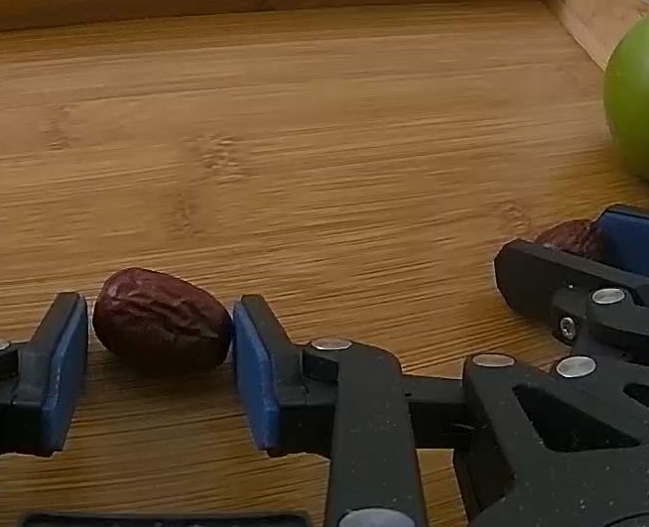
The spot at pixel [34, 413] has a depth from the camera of 96 millimeters.
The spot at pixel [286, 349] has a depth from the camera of 118 millimeters.
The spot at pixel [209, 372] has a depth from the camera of 172 millimeters.
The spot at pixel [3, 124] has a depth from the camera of 210 millimeters.
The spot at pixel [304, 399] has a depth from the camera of 105 millimeters.
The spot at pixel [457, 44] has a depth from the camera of 275 millimeters.
